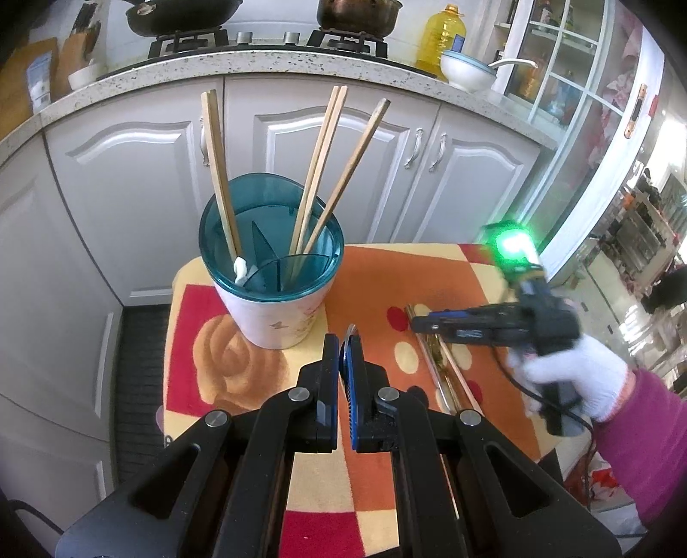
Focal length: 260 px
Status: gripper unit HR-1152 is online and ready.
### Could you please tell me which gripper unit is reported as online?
HR-1152

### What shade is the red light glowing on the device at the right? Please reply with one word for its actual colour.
Green

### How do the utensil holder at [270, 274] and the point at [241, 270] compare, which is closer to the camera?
The point at [241, 270]

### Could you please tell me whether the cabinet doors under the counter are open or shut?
They are shut

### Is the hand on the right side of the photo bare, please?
No, the hand is wearing a white glove.

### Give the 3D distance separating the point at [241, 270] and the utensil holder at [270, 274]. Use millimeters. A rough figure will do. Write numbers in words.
Fifty-seven millimetres

